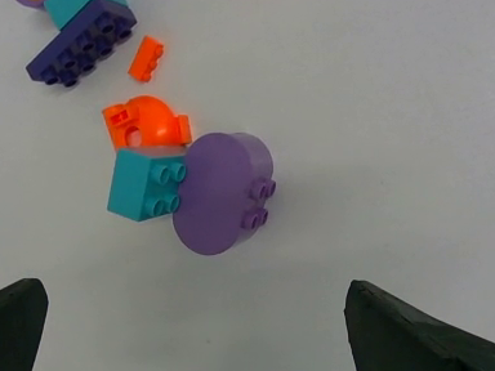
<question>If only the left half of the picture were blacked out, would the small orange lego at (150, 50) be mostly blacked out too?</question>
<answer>Yes</answer>
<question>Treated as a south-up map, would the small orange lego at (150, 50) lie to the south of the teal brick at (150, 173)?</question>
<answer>Yes</answer>
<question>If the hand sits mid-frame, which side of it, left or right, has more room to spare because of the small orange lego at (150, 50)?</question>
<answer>Right</answer>
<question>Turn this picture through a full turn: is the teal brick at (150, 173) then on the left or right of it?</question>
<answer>Left</answer>
